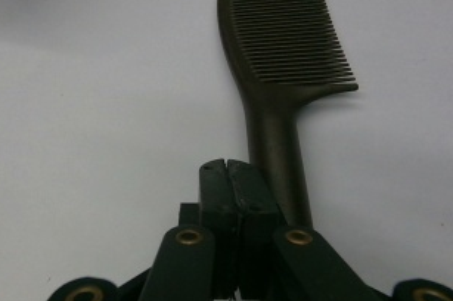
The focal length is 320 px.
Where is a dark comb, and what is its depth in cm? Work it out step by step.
Position in the image: (289, 67)
Opposite edges: (246, 112), (355, 86)
Apparent size = sqrt((355 - 246)^2 + (112 - 86)^2) = 112 px
Real size ≈ 4.6 cm
Distance = focal length * real size / apparent size = 320 * 4.6 / 112 = 13.1 cm
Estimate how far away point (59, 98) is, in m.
0.16
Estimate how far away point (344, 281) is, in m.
0.05
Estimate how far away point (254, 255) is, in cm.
7.1
